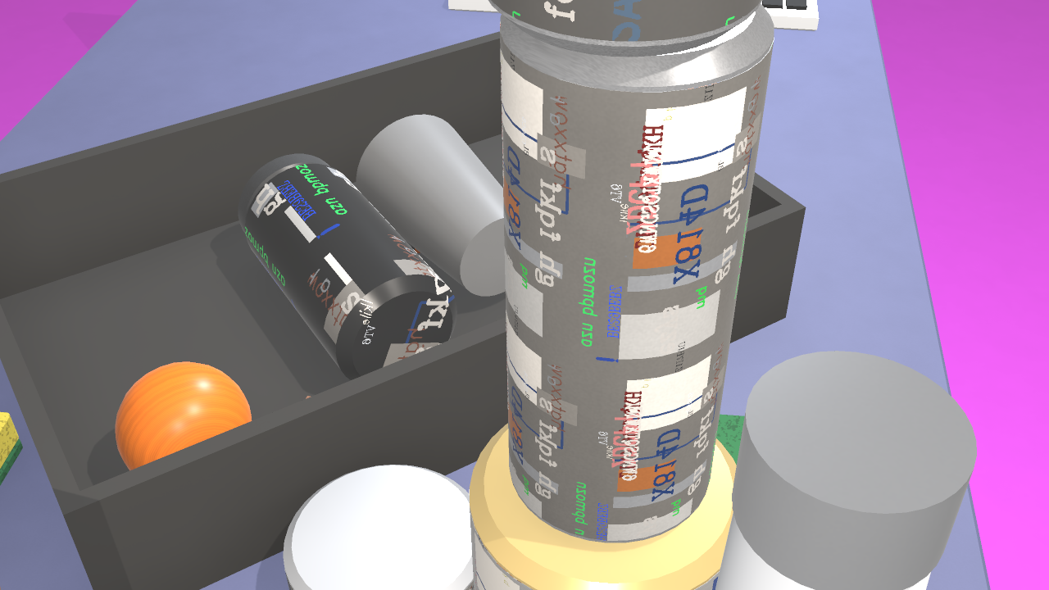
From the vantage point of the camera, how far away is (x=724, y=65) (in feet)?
0.665

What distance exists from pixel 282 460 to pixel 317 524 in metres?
0.031

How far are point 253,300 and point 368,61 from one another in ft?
0.976

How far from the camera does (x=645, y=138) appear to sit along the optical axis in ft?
0.675

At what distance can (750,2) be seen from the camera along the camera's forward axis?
200 millimetres

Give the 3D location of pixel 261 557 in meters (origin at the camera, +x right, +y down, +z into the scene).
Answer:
(-0.117, 0.117, 0.504)

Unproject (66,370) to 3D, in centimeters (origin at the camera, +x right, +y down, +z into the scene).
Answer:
(-24.2, 4.0, 59.8)

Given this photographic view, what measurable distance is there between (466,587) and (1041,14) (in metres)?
2.713

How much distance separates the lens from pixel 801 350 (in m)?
0.612

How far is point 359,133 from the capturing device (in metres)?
0.718

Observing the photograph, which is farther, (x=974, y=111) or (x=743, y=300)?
(x=974, y=111)

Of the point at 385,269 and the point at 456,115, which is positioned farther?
the point at 456,115

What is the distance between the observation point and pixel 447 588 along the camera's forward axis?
0.451 m

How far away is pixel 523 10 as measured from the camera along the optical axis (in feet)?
0.649

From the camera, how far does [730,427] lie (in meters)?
0.517

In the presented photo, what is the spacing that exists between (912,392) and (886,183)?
0.617 meters

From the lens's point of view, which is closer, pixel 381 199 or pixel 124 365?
pixel 124 365
